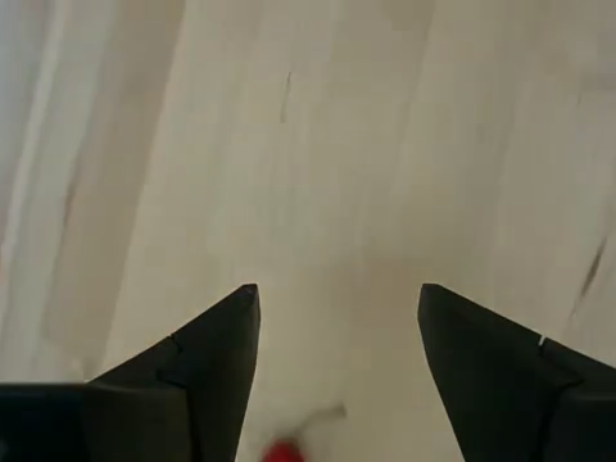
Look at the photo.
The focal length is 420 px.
- the surface at (63, 189) / the surface at (275, 143) distance: 5.4 inches.
- the surface at (140, 102) / the surface at (154, 275) distance: 4.1 inches.
- the surface at (118, 25) / the surface at (30, 171) distance: 4.2 inches.
- farthest of the surface at (318, 273) and the surface at (30, 171): The surface at (30, 171).
- the surface at (154, 275) range from camera: 9.4 inches.
- the surface at (275, 143) camera depth: 9.0 inches.
- the surface at (140, 102) depth from viewpoint: 9.7 inches.
